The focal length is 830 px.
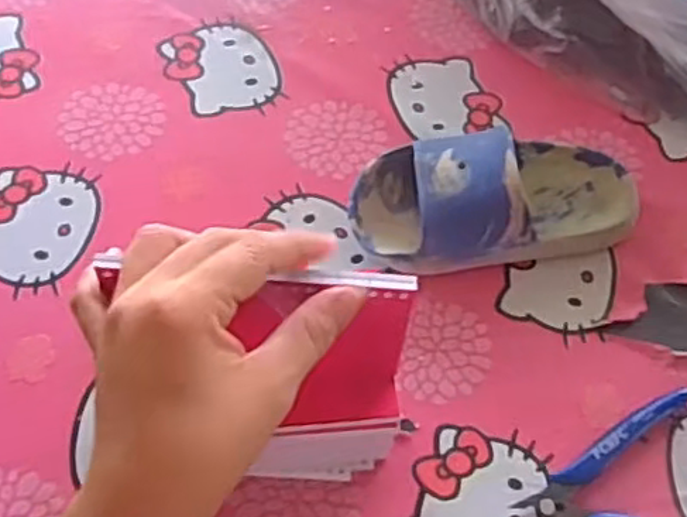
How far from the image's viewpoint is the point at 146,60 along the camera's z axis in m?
0.573

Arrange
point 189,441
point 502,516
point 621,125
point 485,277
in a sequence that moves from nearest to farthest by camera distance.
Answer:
point 189,441
point 502,516
point 485,277
point 621,125

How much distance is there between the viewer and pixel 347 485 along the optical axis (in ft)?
1.446

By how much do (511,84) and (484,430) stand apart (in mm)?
253

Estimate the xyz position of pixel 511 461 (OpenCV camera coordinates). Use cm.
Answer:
(9.1, 10.9, 45.1)

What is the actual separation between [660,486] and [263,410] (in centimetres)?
25.6

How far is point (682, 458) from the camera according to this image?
457 mm

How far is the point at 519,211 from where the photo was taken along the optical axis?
18.49 inches

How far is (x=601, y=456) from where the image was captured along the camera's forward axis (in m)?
0.444

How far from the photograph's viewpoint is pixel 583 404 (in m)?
0.468

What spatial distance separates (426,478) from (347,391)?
85 mm

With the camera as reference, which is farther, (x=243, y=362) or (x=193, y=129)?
(x=193, y=129)

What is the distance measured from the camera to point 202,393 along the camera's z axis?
0.288 metres

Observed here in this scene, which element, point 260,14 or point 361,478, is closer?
point 361,478

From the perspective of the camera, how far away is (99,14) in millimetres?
591

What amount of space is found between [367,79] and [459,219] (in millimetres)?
150

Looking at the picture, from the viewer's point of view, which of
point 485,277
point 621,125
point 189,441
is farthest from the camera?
point 621,125

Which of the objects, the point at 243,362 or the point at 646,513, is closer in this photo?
the point at 243,362

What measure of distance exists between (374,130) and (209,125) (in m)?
0.110

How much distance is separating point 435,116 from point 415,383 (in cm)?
19.2

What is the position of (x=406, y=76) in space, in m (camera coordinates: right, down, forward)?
(0.045, -0.128, 0.578)

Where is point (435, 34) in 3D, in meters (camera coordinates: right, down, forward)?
(0.067, -0.164, 0.600)

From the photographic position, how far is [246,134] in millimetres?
549
